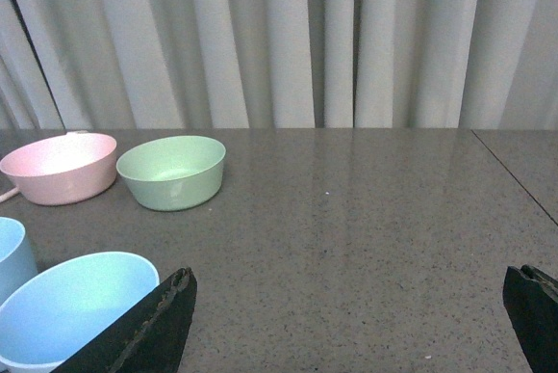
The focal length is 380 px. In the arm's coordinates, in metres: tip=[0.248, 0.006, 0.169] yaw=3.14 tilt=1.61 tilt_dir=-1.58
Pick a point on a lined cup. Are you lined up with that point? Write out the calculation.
Lined cup: pixel (72, 310)
Where the gripper would land if lowered straight down: below the picture
Gap right in the picture ≈ -0.153 m
Gap up in the picture ≈ 0.091 m
Picture right, in the arm's axes = (cos(yaw), sin(yaw)) = (cos(3.14), sin(3.14)) = (-1.000, 0.002)
Picture up, in the arm's axes = (-sin(yaw), cos(yaw)) = (-0.002, -1.000)
Move = gap right * picture right + gap up * picture up = -0.153 * (-1.000, 0.002) + 0.091 * (-0.002, -1.000) = (0.153, -0.091) m
Goal = tip + move = (0.248, 0.006) + (0.153, -0.091) = (0.401, -0.085) m
Distance to move = sqrt(0.153^2 + (-0.091)^2) = 0.178 m
Lined up (within 0.02 m)? 0.178 >= 0.02, so no
